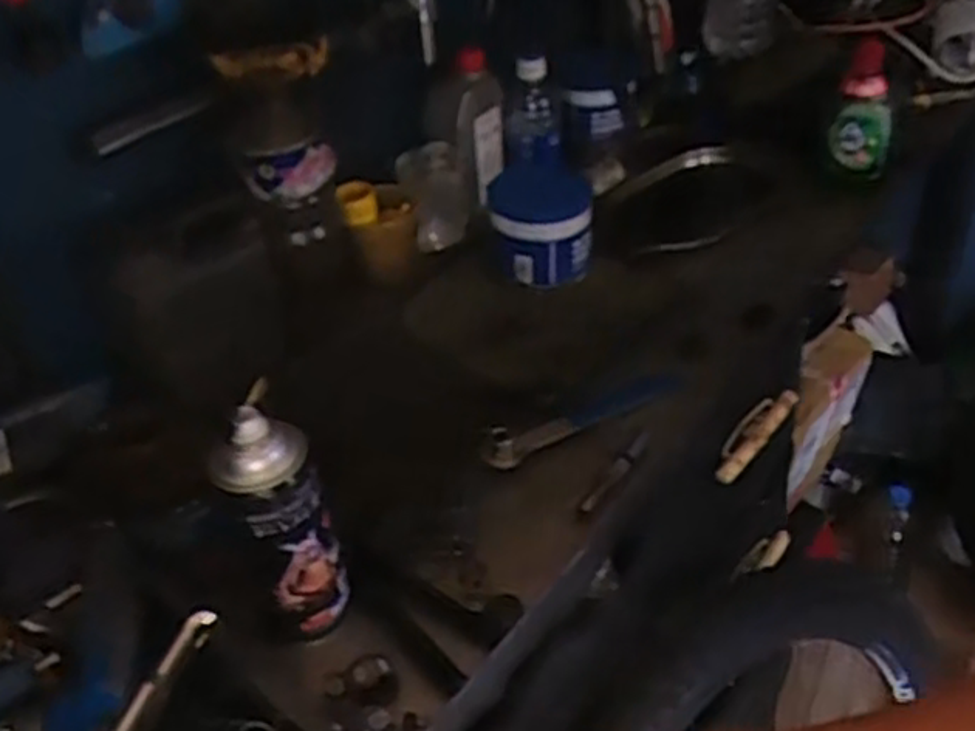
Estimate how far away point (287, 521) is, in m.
0.62
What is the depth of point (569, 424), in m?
0.82
